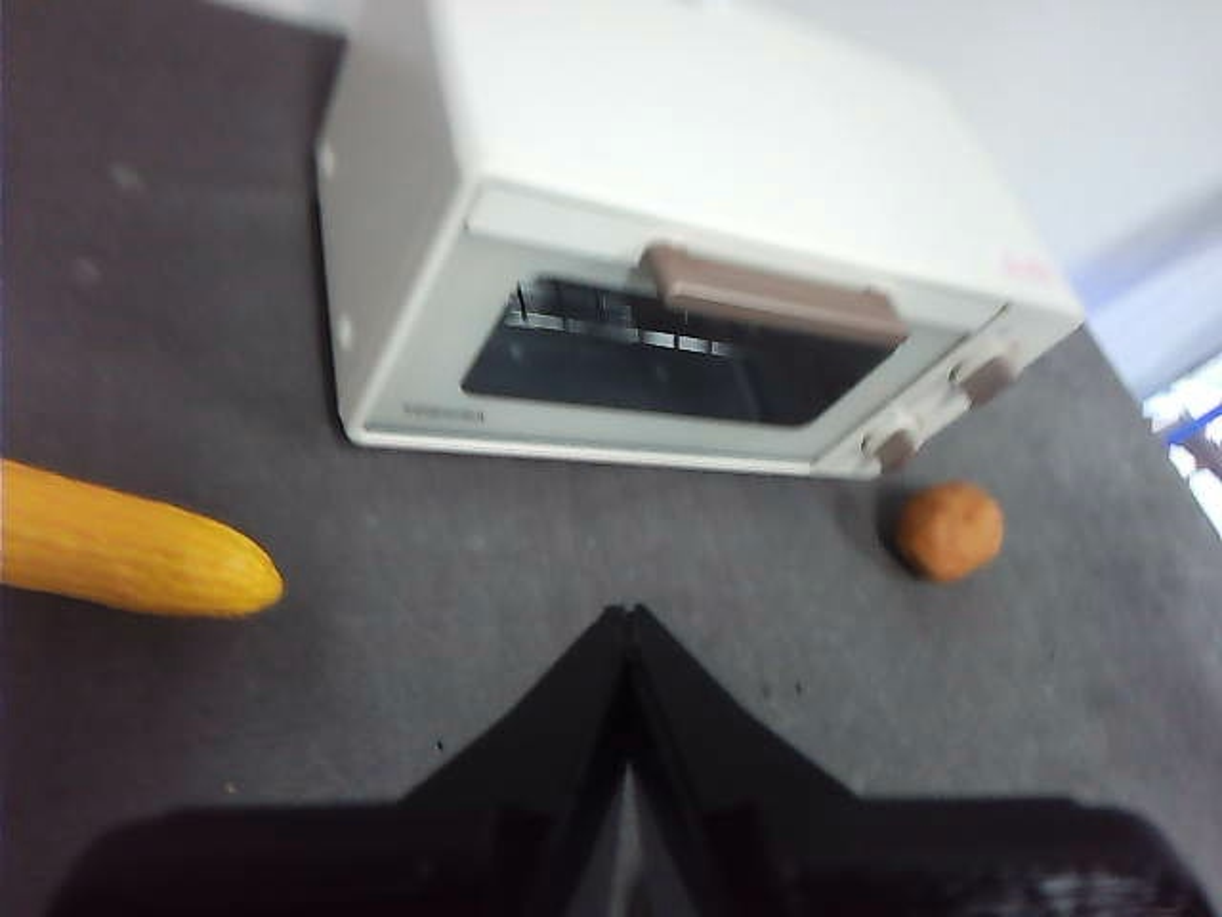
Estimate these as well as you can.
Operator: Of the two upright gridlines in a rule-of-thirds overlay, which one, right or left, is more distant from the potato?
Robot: left
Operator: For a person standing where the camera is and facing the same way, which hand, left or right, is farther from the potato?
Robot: left
